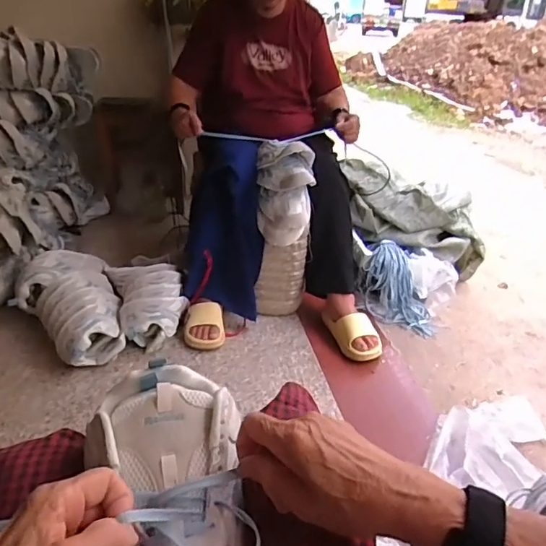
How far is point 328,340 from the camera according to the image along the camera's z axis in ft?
4.366

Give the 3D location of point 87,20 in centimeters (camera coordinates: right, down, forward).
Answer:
(-66.9, -91.2, 180.0)

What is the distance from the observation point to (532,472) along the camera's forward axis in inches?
37.16

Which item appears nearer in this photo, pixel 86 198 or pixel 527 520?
pixel 527 520

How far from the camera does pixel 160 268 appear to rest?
1.330 metres

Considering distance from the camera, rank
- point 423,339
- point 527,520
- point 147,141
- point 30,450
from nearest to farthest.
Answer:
point 527,520, point 30,450, point 423,339, point 147,141

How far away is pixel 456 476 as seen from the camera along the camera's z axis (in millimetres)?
891

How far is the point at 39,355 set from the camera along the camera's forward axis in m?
1.213

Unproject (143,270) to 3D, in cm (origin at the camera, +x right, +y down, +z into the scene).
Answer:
(-34.3, -0.7, 131.8)

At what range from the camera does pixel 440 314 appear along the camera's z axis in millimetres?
1549

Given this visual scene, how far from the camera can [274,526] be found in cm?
38.1

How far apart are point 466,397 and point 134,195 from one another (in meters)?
1.379

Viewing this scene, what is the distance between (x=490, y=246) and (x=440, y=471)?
4.130 feet

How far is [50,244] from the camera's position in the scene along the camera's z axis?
154.2 centimetres

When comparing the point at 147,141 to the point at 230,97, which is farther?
the point at 147,141

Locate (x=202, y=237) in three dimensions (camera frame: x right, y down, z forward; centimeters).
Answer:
(-18.3, -9.3, 129.1)

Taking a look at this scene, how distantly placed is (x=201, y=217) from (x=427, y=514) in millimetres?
1062

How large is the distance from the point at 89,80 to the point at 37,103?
0.216 metres

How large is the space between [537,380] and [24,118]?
5.723 ft

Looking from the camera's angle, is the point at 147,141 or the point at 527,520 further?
the point at 147,141

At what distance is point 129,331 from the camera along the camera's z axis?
47.46 inches

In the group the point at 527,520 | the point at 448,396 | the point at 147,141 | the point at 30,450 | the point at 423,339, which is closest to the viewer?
the point at 527,520

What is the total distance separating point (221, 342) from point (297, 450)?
0.938 m
